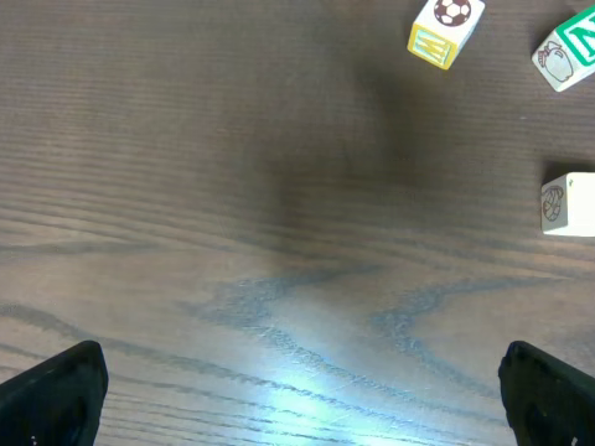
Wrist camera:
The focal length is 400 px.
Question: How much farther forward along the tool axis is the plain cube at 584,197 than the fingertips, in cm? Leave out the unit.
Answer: 12.2

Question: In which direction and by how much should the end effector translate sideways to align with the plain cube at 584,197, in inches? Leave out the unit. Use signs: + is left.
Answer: -5.9

